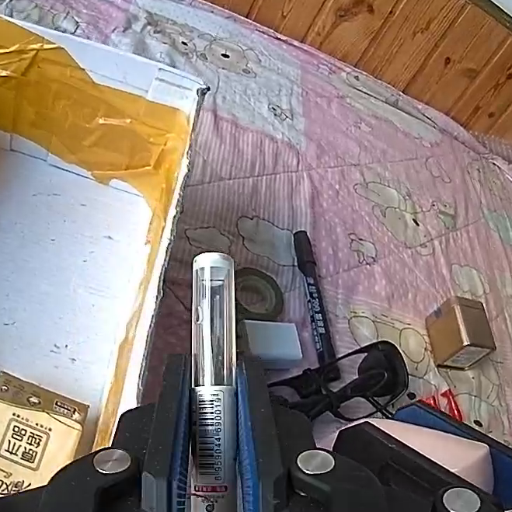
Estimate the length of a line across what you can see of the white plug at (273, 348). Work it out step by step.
Physical size ≈ 3.4 cm
Edge pixels: (273, 322), (273, 369)
Size in pixels = 369 - 322 = 47 px
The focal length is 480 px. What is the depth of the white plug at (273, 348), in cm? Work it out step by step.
Depth = focal length · physical size / size in pixels = 480 · 3.4 / 47 = 34.7 cm
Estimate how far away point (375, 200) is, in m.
0.512
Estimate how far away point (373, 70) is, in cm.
67.6
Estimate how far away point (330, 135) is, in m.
0.556
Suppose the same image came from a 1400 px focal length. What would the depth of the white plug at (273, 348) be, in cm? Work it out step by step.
Depth = focal length · physical size / size in pixels = 1400 · 3.4 / 47 = 101.3 cm
